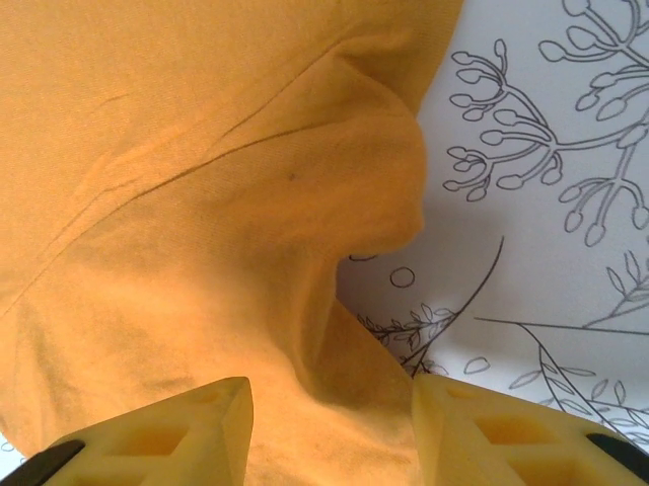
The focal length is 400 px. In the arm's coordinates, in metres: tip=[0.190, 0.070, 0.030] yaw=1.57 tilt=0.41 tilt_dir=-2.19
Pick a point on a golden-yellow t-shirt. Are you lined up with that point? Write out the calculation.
Golden-yellow t-shirt: pixel (204, 201)
Spot straight below the gripper: (350, 362)
Offset right in the image ≈ -0.046 m
Offset up in the image ≈ 0.042 m
Image right, in the arm's axes = (cos(yaw), sin(yaw)) = (cos(1.57), sin(1.57)) = (0.001, 1.000)
Image up, in the arm's axes = (-sin(yaw), cos(yaw)) = (-1.000, 0.001)
Move = offset right × image right + offset up × image up = -0.046 × (0.001, 1.000) + 0.042 × (-1.000, 0.001) = (-0.042, -0.046) m
New position = tip + move = (0.190, 0.070) + (-0.042, -0.046) = (0.148, 0.024) m
Length of the move = √((-0.042)² + (-0.046)²) = 0.062 m
Lined up (within 0.02 m)? 0.062 ≥ 0.02, so no
